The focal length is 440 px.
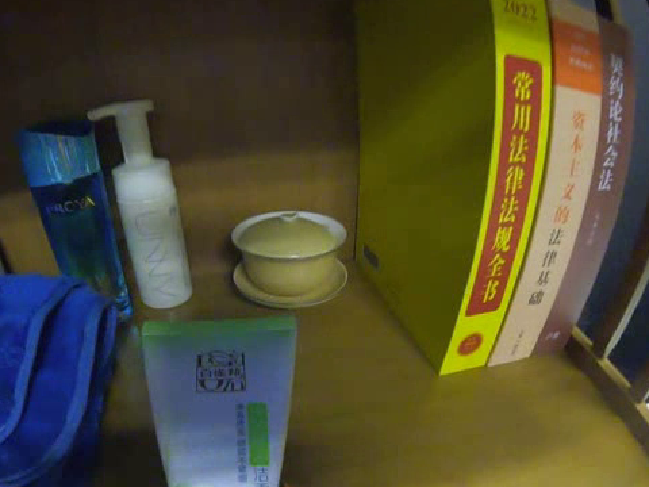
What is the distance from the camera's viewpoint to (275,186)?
0.382 metres

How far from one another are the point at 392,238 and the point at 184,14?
26.4 centimetres

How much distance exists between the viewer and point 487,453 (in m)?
0.240

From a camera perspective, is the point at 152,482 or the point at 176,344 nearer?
the point at 176,344

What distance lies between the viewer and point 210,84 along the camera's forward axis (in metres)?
0.322

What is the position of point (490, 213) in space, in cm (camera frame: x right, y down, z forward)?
(9.4, -2.2, 23.4)

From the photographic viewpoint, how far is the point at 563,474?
8.67 inches

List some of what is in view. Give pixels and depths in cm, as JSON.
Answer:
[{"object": "saucer", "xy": [292, 302], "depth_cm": 37.1}, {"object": "wooden countertop", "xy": [457, 453], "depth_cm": 24.0}, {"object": "white pump bottle", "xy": [149, 210], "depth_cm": 32.1}, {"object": "tall blue box", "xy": [72, 210], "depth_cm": 28.1}]

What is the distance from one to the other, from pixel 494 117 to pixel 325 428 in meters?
0.234

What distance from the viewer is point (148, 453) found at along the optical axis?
227 millimetres

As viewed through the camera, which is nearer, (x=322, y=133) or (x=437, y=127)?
(x=437, y=127)

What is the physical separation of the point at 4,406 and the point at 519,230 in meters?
0.314

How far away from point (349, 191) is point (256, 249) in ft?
0.373

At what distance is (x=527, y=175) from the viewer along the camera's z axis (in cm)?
22.6

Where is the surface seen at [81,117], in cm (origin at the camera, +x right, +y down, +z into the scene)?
(-18.8, -12.8, 30.3)

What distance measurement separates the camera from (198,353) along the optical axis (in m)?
0.106

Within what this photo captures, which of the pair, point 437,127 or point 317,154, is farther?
point 317,154

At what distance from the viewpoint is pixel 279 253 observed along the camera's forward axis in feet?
1.114
